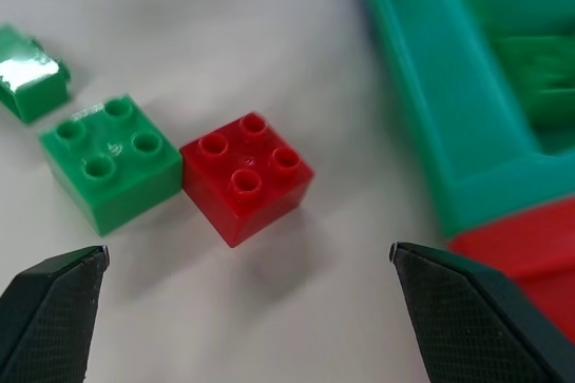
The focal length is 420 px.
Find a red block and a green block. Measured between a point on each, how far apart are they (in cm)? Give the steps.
Red block: at (244, 177), depth ≈ 13.0 cm
Green block: at (110, 158), depth ≈ 12.4 cm
Difference across the image ≈ 4.0 cm
Depth difference = 13.0 - 12.4 = 0.6 cm
Distance = √(difference across the image² + depth difference²) = √(4.0² + 0.6²) = 4.0 cm
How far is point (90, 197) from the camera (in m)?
0.122
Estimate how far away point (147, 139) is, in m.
0.134
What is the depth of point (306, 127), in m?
0.169
